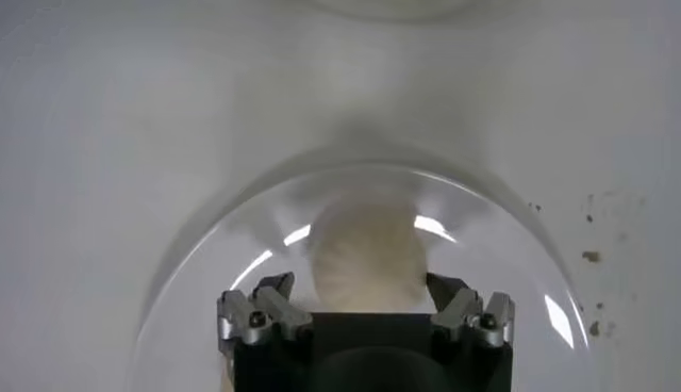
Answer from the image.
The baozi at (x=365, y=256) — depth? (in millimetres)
In this image, the depth of the baozi at (x=365, y=256) is roughly 246 mm.
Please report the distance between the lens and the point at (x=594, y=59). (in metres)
From the lens, the point at (x=594, y=59) is about 0.275 m away.
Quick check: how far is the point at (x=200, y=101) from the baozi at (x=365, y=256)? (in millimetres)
The real-world distance between the point at (x=200, y=101) and the baozi at (x=365, y=256) is approximately 161 mm.
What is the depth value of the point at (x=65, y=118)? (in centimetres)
The point at (x=65, y=118) lies at roughly 24.1 cm from the camera.
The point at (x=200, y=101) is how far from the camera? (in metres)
The camera is separated from the point at (x=200, y=101) by 0.248 m.
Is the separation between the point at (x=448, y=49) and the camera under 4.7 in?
No.
